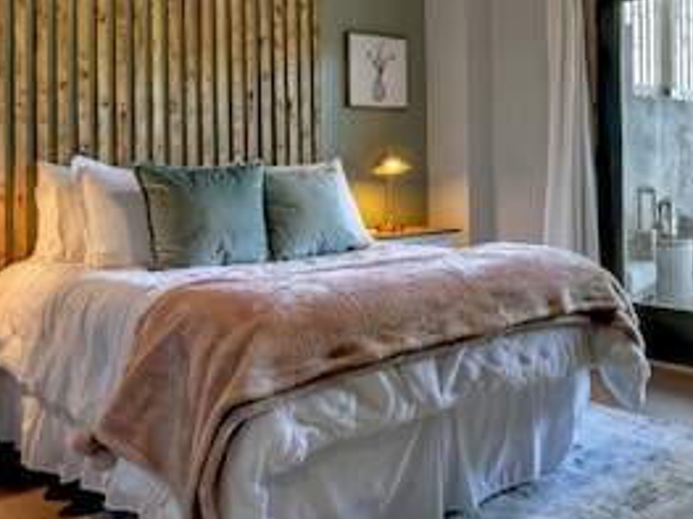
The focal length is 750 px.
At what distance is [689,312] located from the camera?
3.68 meters

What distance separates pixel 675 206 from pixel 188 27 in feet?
8.65

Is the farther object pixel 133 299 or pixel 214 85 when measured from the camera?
pixel 214 85

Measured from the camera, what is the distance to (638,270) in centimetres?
397

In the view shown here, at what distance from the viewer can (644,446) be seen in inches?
110

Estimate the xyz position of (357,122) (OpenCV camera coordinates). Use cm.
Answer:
(8, -83, 450)

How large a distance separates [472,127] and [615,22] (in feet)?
3.62

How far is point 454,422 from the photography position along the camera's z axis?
7.74ft

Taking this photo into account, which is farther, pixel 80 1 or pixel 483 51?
pixel 483 51

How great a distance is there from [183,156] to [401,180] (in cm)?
141

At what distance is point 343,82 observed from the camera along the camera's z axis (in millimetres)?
4398

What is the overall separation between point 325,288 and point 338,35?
8.49 ft

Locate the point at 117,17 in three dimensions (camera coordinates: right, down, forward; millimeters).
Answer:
(-1020, -1126, 3597)

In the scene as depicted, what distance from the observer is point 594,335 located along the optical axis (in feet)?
8.53

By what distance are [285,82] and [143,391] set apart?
7.82 feet

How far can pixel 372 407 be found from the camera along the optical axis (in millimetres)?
2088

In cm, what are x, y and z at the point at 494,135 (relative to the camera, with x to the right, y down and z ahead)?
(93, -78, 462)

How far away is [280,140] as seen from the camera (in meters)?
4.18

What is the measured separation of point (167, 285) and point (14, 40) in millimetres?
1581

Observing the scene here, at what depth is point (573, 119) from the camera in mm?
3943

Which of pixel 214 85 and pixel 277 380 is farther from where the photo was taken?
pixel 214 85

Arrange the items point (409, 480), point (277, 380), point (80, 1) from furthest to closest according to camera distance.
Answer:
point (80, 1)
point (409, 480)
point (277, 380)

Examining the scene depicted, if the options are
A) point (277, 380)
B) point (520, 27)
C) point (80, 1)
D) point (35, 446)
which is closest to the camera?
point (277, 380)
